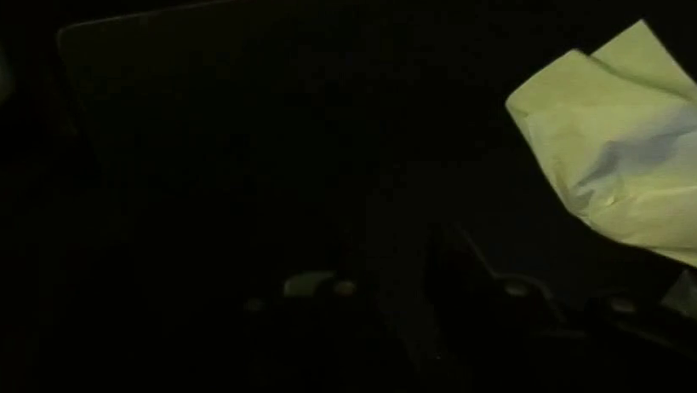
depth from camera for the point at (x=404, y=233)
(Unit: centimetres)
40.2 centimetres
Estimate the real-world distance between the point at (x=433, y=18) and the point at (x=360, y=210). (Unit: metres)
0.126 metres
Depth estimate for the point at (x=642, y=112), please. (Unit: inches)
12.8 inches
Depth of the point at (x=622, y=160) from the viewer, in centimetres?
33.8 centimetres
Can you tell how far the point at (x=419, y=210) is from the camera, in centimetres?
39.2 centimetres
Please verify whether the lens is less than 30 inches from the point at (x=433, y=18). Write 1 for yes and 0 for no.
1
